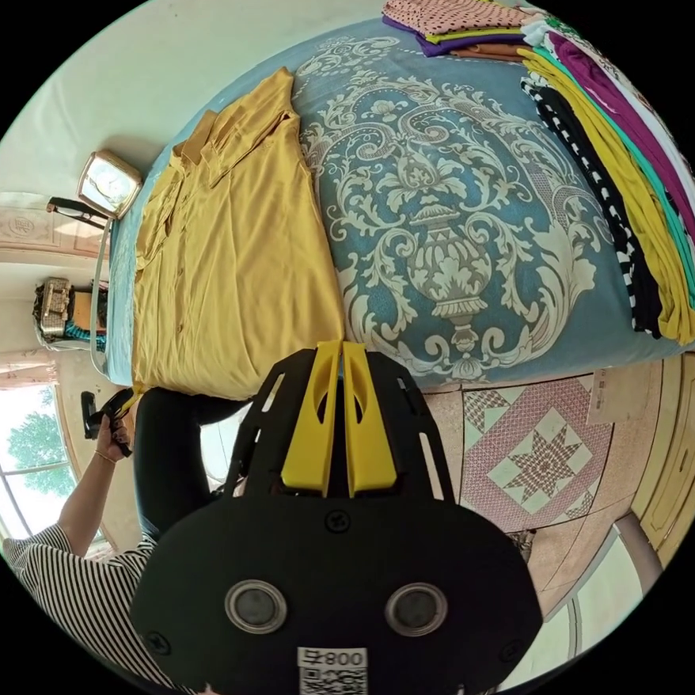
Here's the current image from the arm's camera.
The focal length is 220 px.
Which object lies further away from the lens, the spot at pixel <358, 516> or the spot at pixel <423, 201>? Reply in plain English.
Answer:
Probably the spot at pixel <423, 201>.
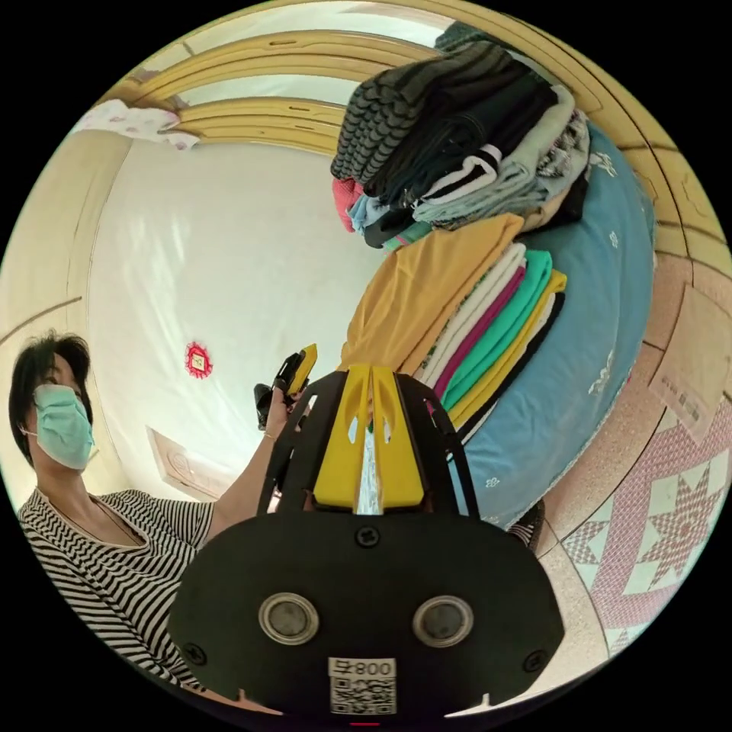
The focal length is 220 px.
Which object lies further away from the lens, the spot at pixel <516, 393> or the spot at pixel <208, 274>? Reply in plain English.
Answer:
Probably the spot at pixel <208, 274>.
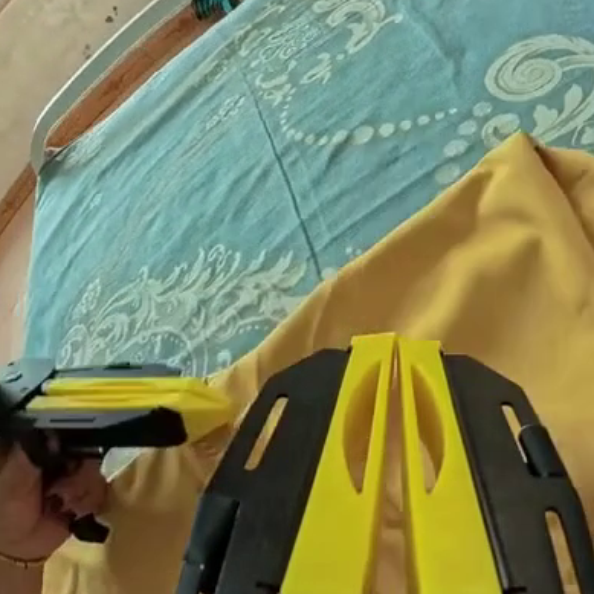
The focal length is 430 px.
Which object lies further away from the lens, the spot at pixel <573, 300> or the spot at pixel <533, 122>? Reply in plain English.
Answer:
Probably the spot at pixel <533, 122>.
